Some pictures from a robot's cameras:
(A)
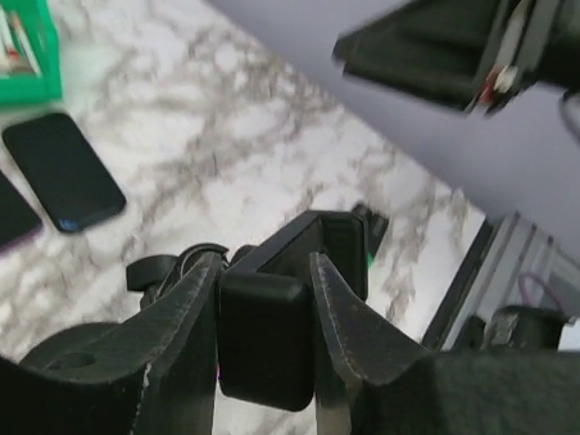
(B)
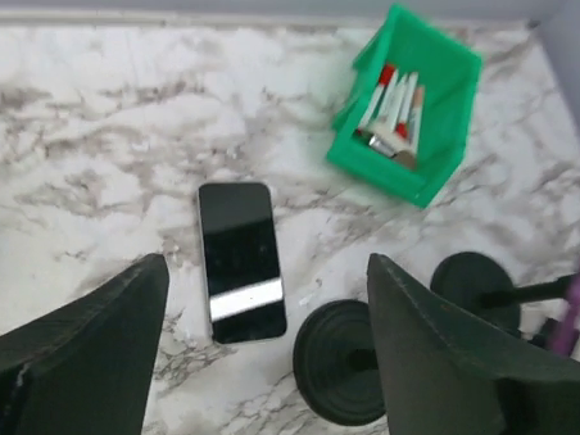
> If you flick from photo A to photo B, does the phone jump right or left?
right
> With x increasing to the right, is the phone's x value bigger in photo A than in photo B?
no
